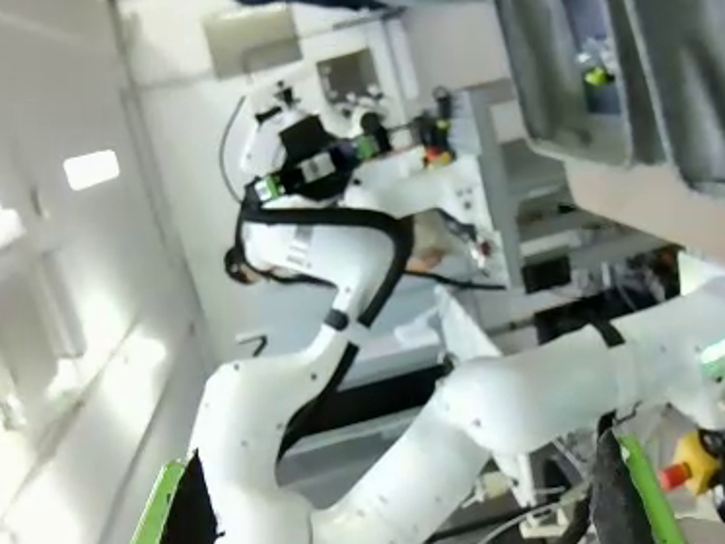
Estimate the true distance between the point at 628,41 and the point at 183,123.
536 centimeters

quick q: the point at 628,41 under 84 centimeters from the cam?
yes

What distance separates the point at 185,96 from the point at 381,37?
164 centimeters

